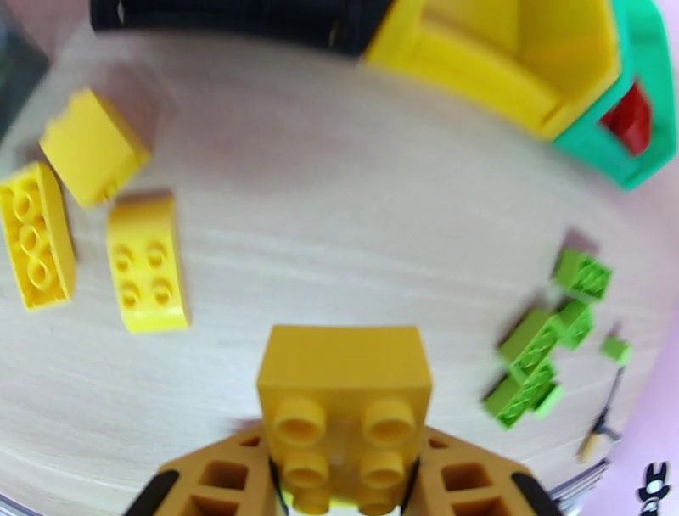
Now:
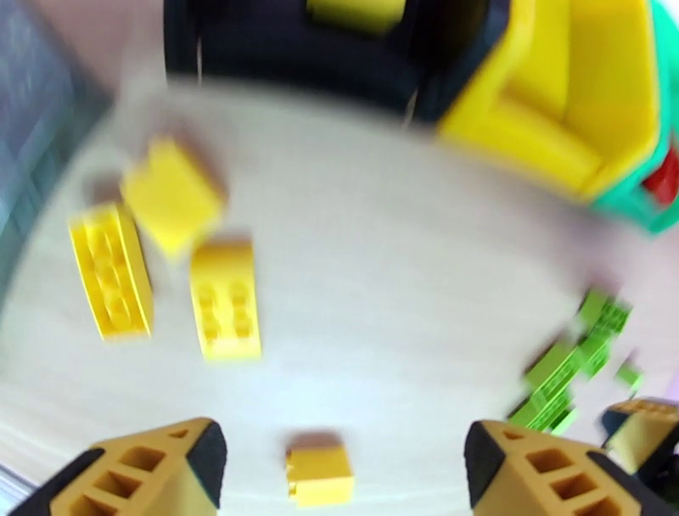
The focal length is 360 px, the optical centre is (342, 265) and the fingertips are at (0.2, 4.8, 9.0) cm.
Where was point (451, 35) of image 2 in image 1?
out of view
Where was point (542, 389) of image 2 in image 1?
[519, 364]
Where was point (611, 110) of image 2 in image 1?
[565, 48]
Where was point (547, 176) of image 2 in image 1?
[499, 112]
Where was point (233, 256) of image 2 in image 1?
[152, 211]
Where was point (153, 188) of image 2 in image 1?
[67, 139]
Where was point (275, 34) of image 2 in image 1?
out of view
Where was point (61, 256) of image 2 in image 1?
out of view
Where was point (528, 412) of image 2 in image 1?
[507, 391]
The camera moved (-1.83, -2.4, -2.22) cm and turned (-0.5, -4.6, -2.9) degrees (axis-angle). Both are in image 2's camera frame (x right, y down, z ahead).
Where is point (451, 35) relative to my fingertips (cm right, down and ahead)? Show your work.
In image 1: out of view, so can't triangulate
Estimated depth ≈ 11.8 cm
Right of the camera ≈ 4.5 cm
Down from the camera ≈ -9.5 cm
Offset = (right, down, depth) − fingertips = (4.5, -9.5, 11.8) − (0.2, 4.8, 9.0) = (4.3, -14.3, 2.8) cm
Between the fingers? no
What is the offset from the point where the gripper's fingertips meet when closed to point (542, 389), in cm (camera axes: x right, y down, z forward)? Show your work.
In image 1: (519, 364)
Lens distortion: too large to triangulate
Estimated depth ≈ 23.4 cm
Right of the camera ≈ 15.7 cm
Down from the camera ≈ 9.7 cm
Offset = (right, down, depth) − fingertips = (15.7, 9.7, 23.4) − (0.2, 4.8, 9.0) = (15.5, 4.9, 14.4) cm
Between the fingers? no
